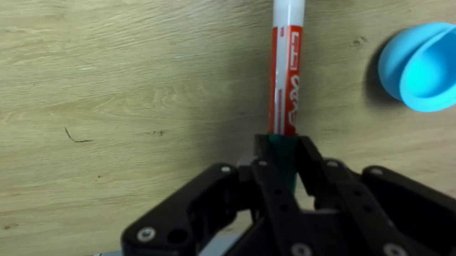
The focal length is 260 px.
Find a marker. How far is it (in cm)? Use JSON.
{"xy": [287, 78], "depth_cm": 15.7}
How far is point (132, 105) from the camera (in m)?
0.36
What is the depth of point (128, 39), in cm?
32.1
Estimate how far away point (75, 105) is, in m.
0.36
